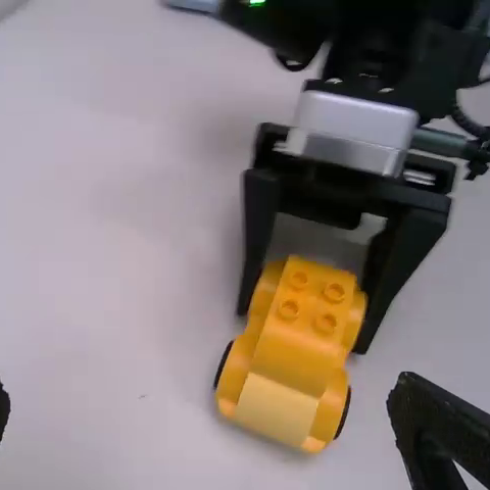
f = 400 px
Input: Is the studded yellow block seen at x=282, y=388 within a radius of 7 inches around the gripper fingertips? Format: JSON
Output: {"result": true}
